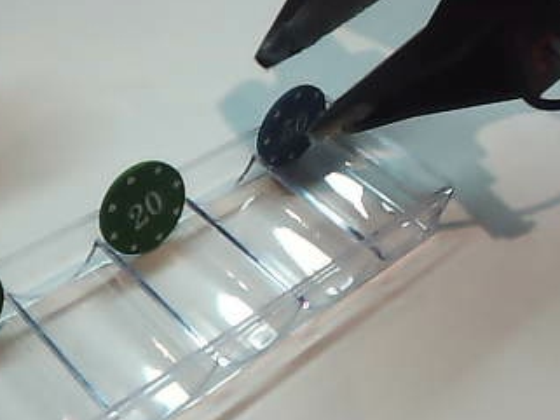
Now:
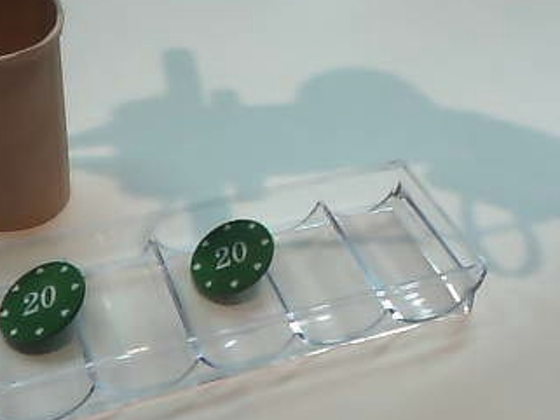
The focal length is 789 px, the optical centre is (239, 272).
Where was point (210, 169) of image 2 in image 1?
[132, 84]
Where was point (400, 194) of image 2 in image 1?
hidden
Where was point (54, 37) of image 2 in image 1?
out of view
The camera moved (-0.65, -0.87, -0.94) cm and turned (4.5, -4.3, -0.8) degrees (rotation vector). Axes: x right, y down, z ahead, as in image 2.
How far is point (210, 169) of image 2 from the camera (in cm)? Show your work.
In image 1: (132, 84)
Lens distortion: small
Without the rotation = (132, 84) rotated by (-4.5, 4.3, 0.8) degrees = (195, 149)
Shift in y = 149 − 169 = -20 px
Pixels from centre = 149 − 272 = -123 px
Depth = (focal length × move down − pixels from centre × move ahead) / shift = (789 × (-0.87) − (-123) × (-0.94)) / (-20) = (-686.43 − 115.62) / (-20) = -802.05 / (-20) = 40.1 cm
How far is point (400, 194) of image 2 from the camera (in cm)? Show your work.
In image 1: hidden, so can't triangulate
Estimated depth ≈ 39.1 cm
